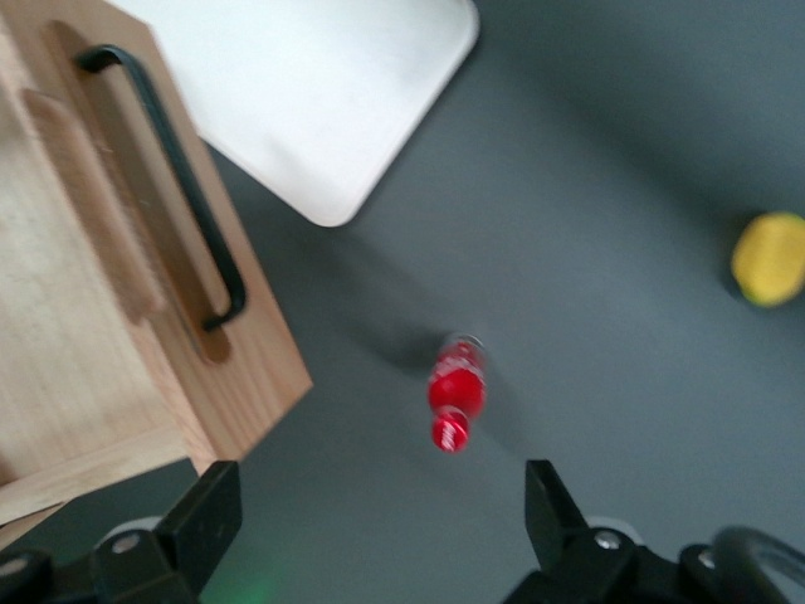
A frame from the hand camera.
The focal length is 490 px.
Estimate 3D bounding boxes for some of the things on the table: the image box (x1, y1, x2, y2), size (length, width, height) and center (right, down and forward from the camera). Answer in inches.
red soda bottle: [428, 335, 486, 453], [1.7, 1.6, 7.5], [2.0, 2.7, 17.7] in

